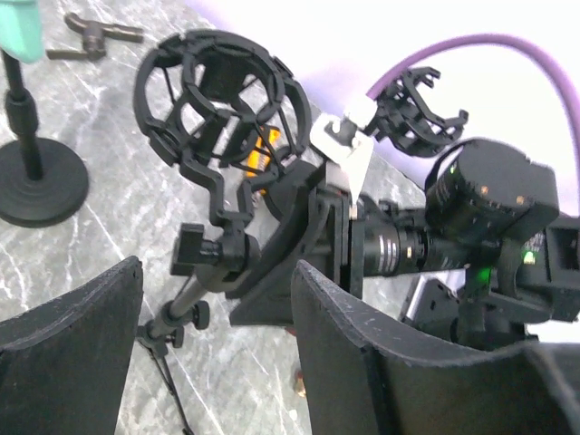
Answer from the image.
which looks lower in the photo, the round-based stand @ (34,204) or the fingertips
the fingertips

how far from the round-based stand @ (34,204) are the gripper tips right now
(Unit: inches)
13.3

